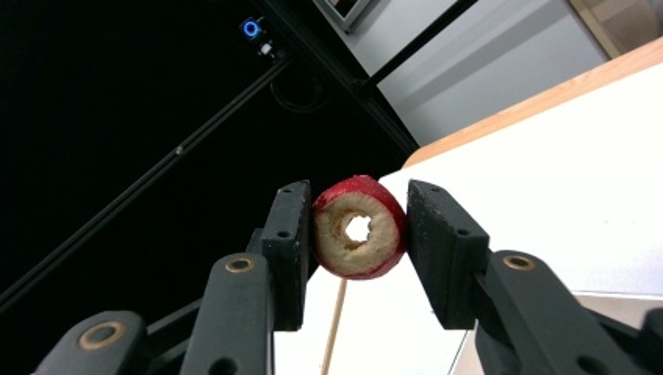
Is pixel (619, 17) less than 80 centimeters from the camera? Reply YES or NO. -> NO
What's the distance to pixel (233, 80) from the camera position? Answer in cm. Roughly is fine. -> 131 centimeters
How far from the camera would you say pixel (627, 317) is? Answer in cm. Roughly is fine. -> 15 centimeters
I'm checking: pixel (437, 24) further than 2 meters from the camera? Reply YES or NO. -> NO
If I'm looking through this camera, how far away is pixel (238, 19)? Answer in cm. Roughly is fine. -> 137 centimeters
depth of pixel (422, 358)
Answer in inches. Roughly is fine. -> 9 inches
